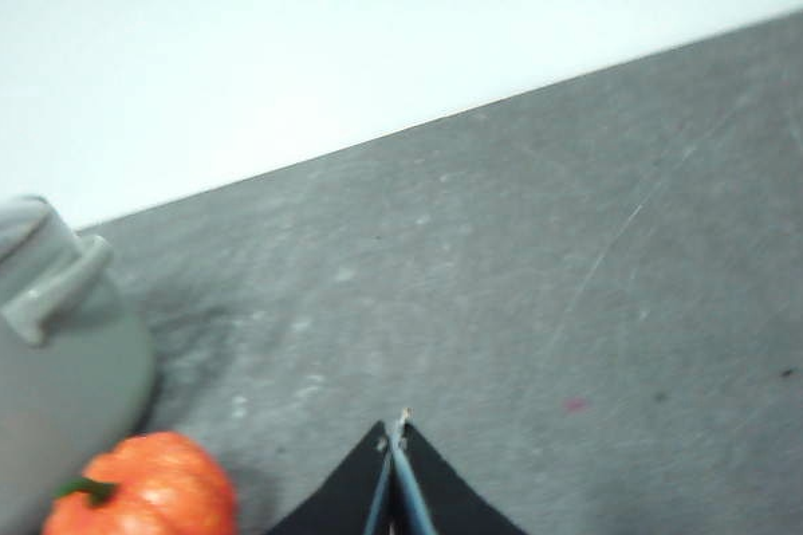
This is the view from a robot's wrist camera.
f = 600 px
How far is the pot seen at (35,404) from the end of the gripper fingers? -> ~0.257 m
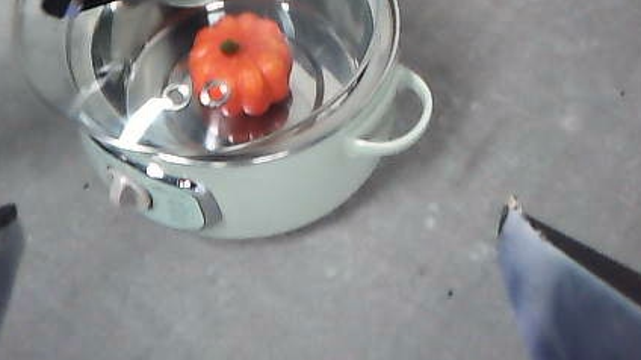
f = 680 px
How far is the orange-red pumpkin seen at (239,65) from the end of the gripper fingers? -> ~0.363 m
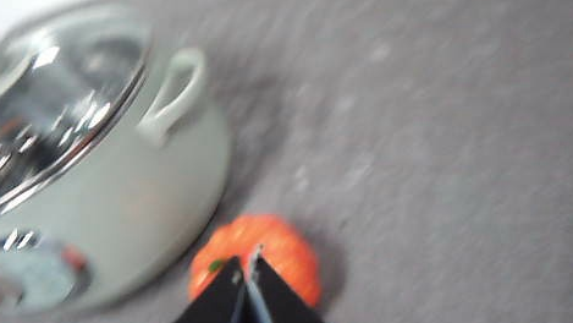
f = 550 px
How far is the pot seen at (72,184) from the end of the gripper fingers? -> ~0.236 m
